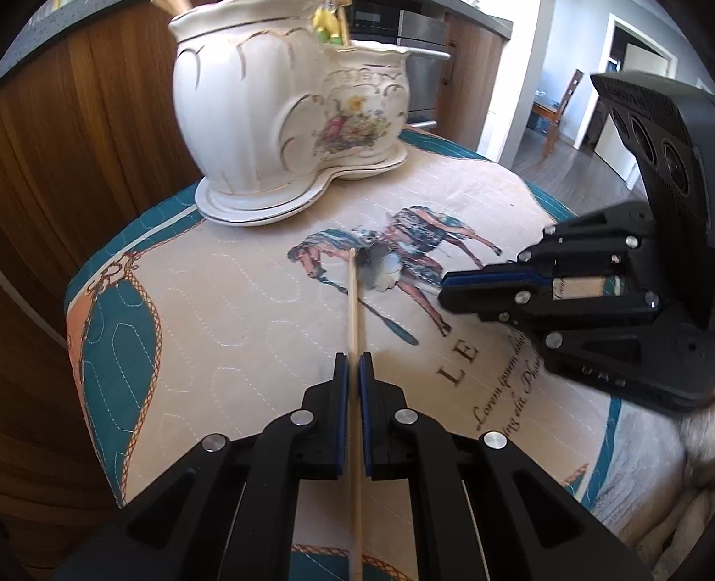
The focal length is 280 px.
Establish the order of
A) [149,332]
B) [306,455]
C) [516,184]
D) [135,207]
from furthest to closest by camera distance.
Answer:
[135,207]
[516,184]
[149,332]
[306,455]

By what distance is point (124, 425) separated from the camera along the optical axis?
0.309 feet

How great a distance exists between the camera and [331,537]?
3.25 inches

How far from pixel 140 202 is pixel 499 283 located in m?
0.477

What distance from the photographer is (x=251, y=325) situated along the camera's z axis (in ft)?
0.466

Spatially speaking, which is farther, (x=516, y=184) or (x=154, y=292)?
(x=516, y=184)

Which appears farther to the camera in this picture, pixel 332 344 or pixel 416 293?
pixel 416 293

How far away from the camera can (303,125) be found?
0.438ft

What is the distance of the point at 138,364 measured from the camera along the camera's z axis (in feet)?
0.381

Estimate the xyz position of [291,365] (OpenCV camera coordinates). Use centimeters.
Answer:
(-3.2, 3.7, 13.1)

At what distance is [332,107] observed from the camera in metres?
0.145

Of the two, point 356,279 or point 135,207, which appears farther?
point 135,207

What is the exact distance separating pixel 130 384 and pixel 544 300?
0.675 feet

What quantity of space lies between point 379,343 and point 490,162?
0.274 m

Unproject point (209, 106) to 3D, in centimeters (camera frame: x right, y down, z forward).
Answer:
(-7.2, -9.1, 10.2)

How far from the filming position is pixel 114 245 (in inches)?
6.41

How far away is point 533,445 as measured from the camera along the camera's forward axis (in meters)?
0.108

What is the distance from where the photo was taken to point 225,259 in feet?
0.548

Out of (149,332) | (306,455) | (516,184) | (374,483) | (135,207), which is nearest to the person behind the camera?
(306,455)

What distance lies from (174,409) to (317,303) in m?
0.096

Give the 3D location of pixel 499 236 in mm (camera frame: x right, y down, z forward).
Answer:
(113, -43, 201)

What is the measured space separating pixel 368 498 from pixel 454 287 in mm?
110

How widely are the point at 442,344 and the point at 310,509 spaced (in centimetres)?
10.4
